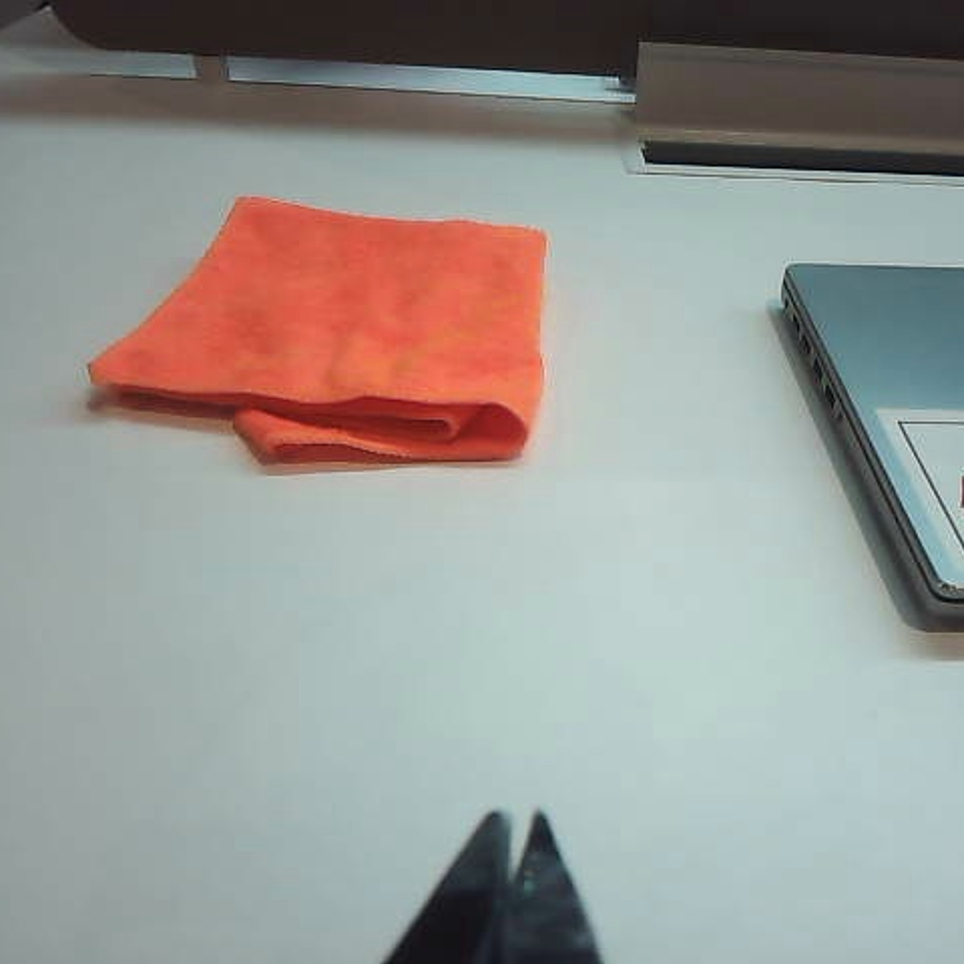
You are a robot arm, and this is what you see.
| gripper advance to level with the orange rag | 0.292 meters |
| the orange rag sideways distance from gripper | left: 0.099 meters |
